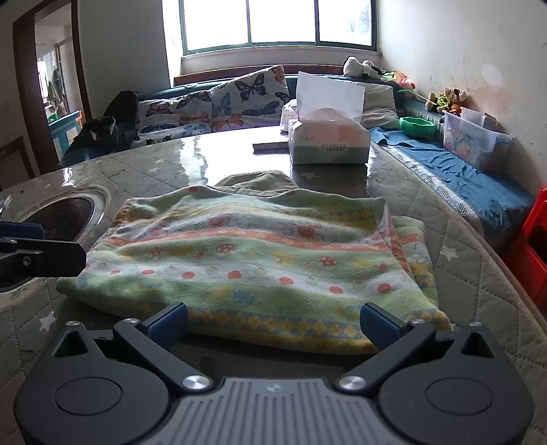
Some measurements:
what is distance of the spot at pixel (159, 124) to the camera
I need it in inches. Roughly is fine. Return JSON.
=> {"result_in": 68}
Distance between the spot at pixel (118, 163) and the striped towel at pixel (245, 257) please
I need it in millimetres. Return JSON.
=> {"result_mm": 470}
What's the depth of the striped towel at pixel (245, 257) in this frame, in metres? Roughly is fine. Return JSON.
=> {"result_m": 0.19}
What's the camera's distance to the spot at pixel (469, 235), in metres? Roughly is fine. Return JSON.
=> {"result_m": 0.24}
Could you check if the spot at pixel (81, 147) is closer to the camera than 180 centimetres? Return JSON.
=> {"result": true}
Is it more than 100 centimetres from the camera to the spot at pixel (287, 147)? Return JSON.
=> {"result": false}
